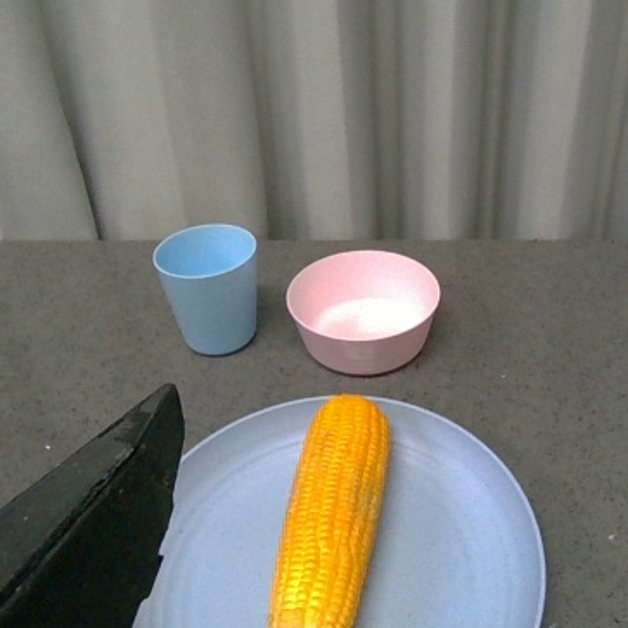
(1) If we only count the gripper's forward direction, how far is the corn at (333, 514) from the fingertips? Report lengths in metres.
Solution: 0.164
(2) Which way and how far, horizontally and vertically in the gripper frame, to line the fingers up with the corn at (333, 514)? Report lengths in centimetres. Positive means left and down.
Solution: (4.2, 23.0)
